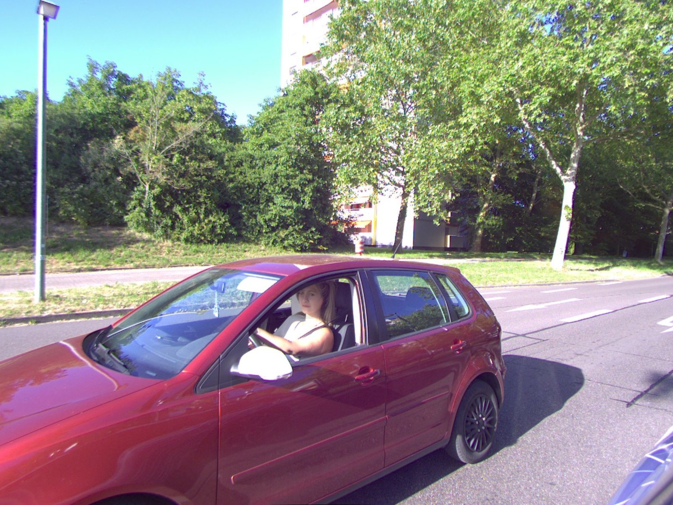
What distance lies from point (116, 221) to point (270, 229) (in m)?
7.36

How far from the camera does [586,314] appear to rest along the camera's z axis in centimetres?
1018

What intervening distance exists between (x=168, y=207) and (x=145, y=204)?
1.09 m

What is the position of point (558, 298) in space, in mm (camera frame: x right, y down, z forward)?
(6917, 1364, 13260)

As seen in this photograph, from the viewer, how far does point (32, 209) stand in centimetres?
1801

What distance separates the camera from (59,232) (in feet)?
56.4

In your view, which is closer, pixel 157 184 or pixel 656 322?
pixel 656 322

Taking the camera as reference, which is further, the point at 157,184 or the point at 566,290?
the point at 157,184

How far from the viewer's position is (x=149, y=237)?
1840 cm

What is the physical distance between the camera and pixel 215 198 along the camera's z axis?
69.6ft

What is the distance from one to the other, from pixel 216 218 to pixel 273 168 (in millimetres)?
4337

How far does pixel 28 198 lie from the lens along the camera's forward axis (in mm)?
17705

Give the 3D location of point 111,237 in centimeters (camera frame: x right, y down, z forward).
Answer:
(-977, -60, 1780)

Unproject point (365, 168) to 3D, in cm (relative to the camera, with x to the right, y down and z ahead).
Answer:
(148, -417, 2156)

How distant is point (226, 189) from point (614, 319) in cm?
1764

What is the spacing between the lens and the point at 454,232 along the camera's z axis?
175 ft

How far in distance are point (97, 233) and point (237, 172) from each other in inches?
288

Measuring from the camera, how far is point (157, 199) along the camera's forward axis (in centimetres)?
1960

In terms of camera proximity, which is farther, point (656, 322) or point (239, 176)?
point (239, 176)

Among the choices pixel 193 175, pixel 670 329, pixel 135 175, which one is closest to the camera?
pixel 670 329

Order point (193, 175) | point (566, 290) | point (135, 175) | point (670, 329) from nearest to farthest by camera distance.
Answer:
point (670, 329), point (566, 290), point (135, 175), point (193, 175)

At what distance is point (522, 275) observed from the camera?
18981mm

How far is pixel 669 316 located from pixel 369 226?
41580 mm
